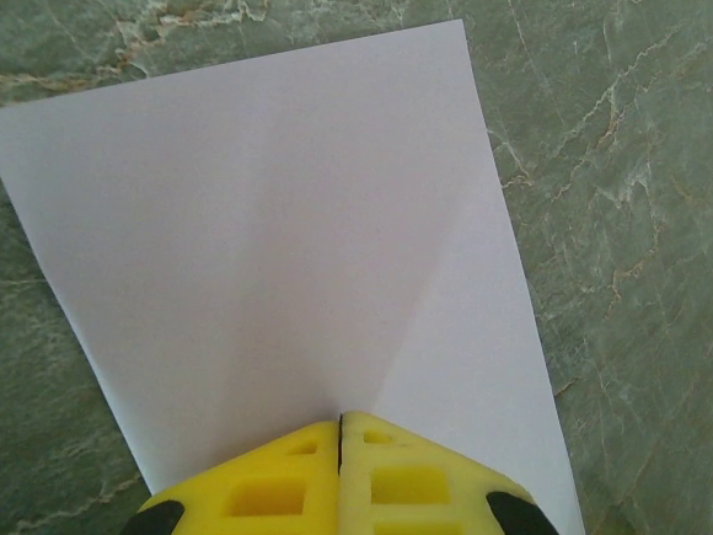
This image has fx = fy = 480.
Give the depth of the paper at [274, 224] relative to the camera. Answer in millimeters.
Roughly 84 mm
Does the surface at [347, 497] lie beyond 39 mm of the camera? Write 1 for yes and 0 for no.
1
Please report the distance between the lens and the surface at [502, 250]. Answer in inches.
Roughly 4.8 in
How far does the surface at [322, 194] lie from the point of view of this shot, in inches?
Roughly 3.5 in
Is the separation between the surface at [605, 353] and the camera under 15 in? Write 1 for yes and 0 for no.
1
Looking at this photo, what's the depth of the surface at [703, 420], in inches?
Roughly 7.9 in
